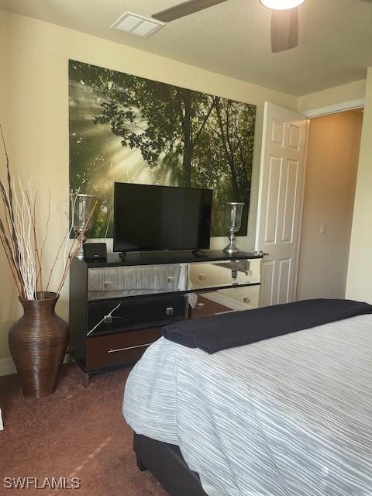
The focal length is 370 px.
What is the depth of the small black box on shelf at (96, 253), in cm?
267.0
